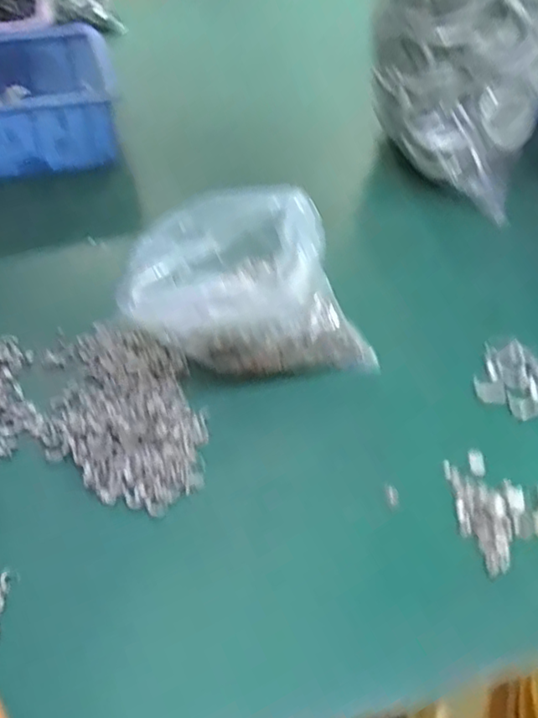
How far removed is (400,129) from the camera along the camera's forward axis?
2.102ft

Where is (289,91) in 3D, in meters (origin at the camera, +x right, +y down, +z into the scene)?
(0.040, -0.521, 1.237)

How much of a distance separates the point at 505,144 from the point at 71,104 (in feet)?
1.547

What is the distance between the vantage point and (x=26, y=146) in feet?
2.460

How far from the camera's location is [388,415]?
449 mm

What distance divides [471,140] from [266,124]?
723 mm

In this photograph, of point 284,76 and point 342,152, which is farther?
point 342,152

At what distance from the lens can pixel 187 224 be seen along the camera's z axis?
497 millimetres

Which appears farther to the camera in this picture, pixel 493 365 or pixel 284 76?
pixel 284 76

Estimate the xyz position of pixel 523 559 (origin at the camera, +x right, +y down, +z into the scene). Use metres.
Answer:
(0.155, 0.123, 0.382)

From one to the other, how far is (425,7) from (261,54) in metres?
0.568

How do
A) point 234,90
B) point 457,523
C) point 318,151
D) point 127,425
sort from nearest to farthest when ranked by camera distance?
point 457,523 < point 127,425 < point 234,90 < point 318,151

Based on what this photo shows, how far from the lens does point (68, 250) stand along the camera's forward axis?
2.106ft

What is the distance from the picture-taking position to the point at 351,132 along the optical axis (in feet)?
4.886

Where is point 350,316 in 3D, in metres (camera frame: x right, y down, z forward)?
(0.064, -0.033, 0.495)

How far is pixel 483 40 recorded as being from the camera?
1.848ft

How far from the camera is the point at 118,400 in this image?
47.0cm

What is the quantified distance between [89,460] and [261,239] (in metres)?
0.226

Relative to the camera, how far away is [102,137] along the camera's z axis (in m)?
0.738

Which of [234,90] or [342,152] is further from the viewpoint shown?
[342,152]

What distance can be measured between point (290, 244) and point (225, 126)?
2.759 ft

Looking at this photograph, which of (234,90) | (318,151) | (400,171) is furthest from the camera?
(318,151)

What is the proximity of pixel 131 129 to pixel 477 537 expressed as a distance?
2.955 feet
